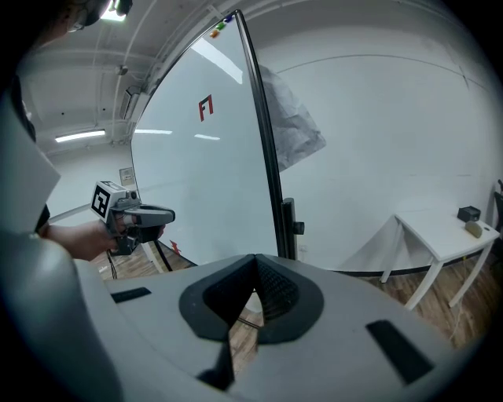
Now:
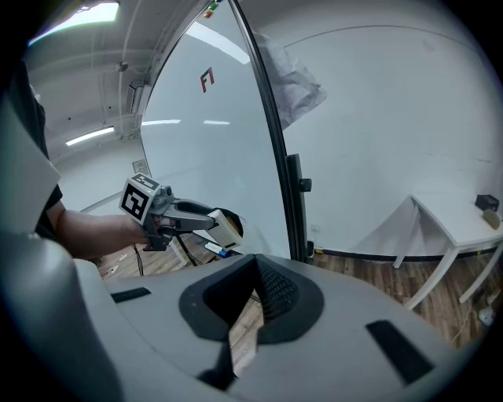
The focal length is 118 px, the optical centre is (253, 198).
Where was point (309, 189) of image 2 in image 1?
[302, 232]
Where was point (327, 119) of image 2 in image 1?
hidden
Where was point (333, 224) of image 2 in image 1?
[320, 244]
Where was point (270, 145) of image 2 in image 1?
[267, 189]
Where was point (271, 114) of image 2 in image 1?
[270, 159]
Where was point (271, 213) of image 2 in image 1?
[264, 249]
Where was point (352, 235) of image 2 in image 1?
[338, 254]
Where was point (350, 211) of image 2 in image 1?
[336, 232]
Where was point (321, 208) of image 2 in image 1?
[307, 229]
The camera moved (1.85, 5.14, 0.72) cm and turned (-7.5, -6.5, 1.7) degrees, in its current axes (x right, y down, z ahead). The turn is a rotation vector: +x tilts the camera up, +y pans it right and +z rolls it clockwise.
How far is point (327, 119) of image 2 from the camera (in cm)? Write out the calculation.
Same point in image 1: hidden, so can't triangulate
Depth by eye ≈ 72.5 cm
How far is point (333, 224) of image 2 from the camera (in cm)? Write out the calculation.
Same point in image 1: (320, 244)
Lens distortion: too large to triangulate
Depth by eye ≈ 101.0 cm
